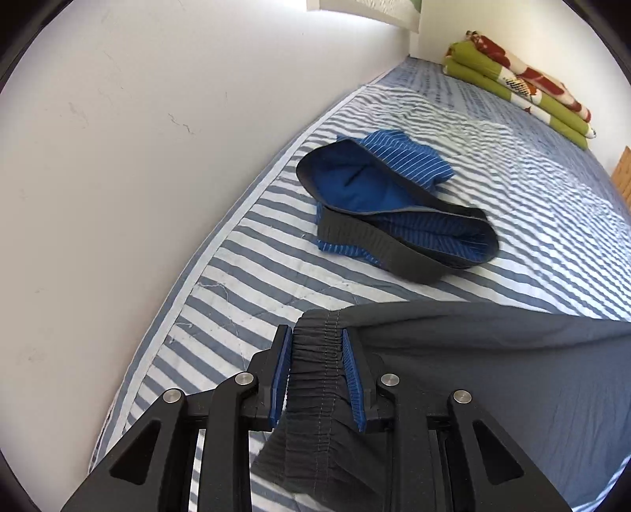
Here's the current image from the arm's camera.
Estimate how far from the lens the point at (182,81) is. In cm, please. Just the number.
Answer:
15.1
Estimate how far from the lens the point at (197,179) is. In cm, please. Just the number.
Answer:
21.6
Estimate how far from the lens the point at (173,360) is. In cm, please. Just the number.
Answer:
16.8
Estimate how far from the lens the point at (374,418) is. In cm, please. Just the number.
Answer:
6.0
